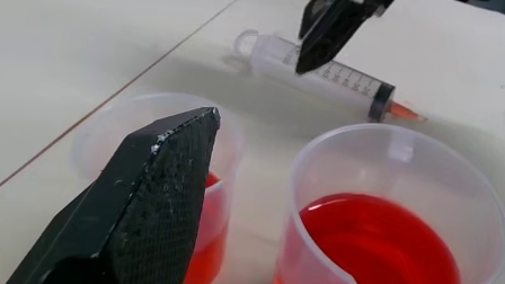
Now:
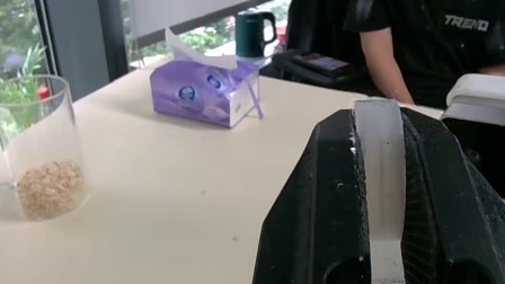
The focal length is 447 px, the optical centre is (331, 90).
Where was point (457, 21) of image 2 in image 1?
out of view
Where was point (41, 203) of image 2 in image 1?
out of view
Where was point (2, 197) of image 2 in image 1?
out of view
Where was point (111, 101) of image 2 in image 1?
out of view
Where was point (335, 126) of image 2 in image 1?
on the gripper
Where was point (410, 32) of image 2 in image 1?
out of view
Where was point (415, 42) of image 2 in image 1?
out of view
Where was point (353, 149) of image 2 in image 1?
on the gripper
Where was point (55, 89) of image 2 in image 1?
out of view
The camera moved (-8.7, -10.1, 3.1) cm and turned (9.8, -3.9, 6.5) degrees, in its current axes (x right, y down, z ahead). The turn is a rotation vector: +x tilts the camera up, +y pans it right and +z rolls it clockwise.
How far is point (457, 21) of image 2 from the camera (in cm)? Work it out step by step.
Match in image 1: out of view, so can't triangulate
Estimated depth ~ 106.1 cm
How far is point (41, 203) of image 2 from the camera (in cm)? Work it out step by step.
Match in image 1: out of view, so can't triangulate
Estimated depth ~ 41.3 cm
